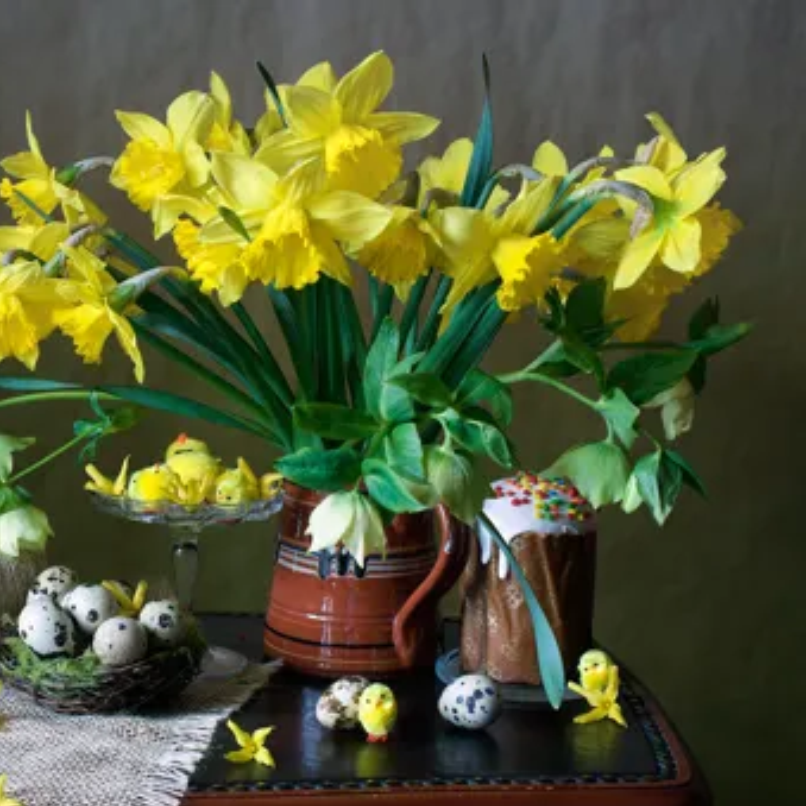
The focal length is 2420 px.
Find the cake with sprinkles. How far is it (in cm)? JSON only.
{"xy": [548, 569], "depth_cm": 131.2}
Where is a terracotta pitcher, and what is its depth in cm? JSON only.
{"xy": [360, 597], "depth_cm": 133.7}
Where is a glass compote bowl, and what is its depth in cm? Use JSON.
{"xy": [189, 550], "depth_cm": 140.0}
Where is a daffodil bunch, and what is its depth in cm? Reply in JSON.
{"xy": [343, 324], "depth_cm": 130.3}
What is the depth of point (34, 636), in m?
1.279
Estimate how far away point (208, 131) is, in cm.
123.9
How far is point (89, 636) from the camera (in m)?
1.293
